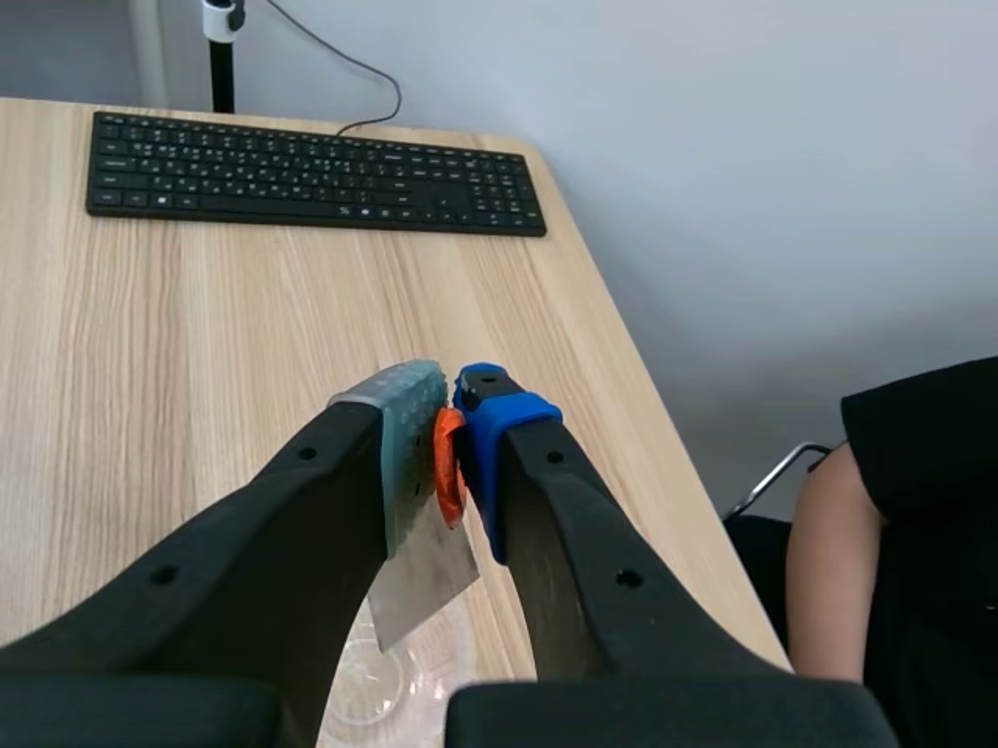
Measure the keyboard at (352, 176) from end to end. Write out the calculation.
Physical span ~ 40.9 cm
Edge pixels: (89, 163), (532, 185)
Span in the image = sqrt((532 - 89)**2 + (185 - 163)**2) = 444 px
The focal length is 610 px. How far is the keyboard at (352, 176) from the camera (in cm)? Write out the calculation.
Distance from the camera = focal length * physical span / span in the image = 610 * 40.9 / 444 = 56.2 cm
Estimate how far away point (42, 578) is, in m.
0.346
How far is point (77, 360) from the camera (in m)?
0.421
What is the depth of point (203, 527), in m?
0.070
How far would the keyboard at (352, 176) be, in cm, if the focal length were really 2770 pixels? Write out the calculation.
Distance from the camera = focal length * physical span / span in the image = 2770 * 40.9 / 444 = 255.2 cm
